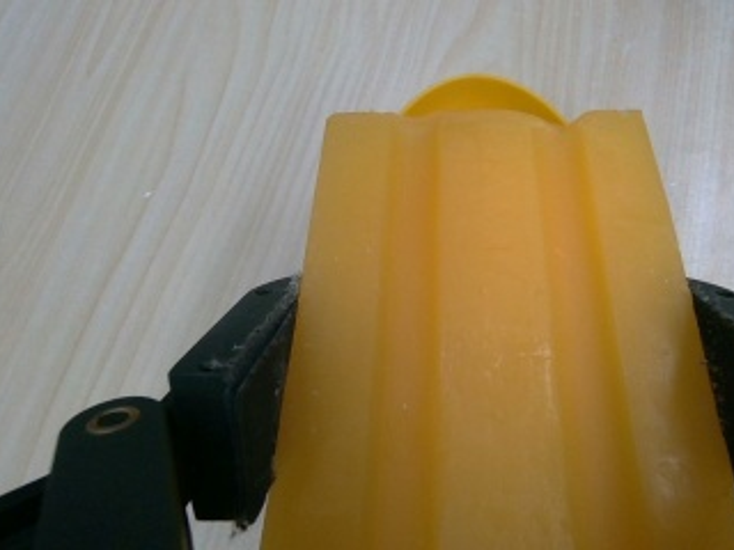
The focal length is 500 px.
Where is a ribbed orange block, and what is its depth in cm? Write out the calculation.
Position in the image: (498, 418)
Edge pixels: (297, 331), (696, 331)
Size in the image = 696 - 297 = 399 px
Real size ≈ 6.5 cm
Depth = focal length · real size / size in the image = 500 · 6.5 / 399 = 8.1 cm
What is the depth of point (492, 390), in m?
0.076
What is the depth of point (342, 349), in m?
0.080
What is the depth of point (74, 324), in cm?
20.1
